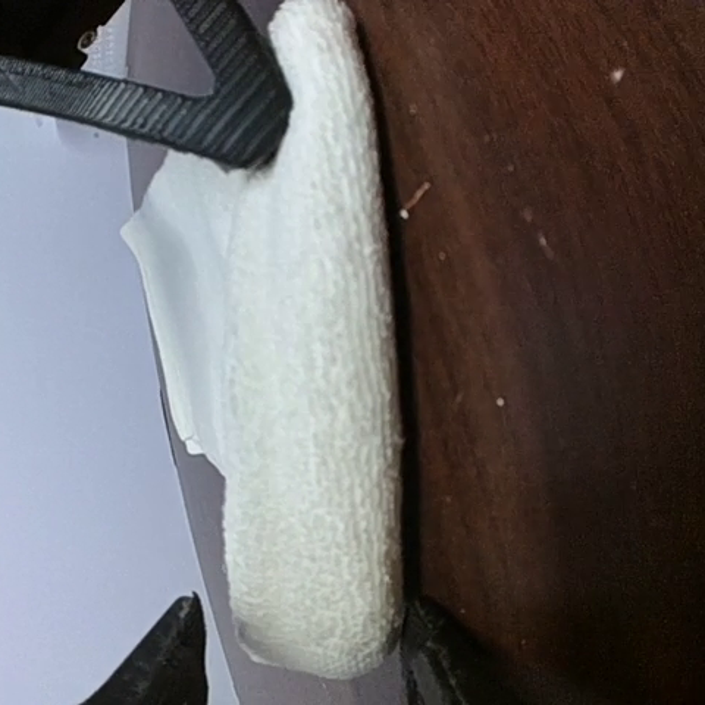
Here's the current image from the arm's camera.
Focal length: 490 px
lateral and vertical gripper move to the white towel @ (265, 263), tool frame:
Left 7 mm, up 69 mm.
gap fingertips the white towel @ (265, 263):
71 mm.
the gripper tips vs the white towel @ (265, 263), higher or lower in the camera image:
Lower.
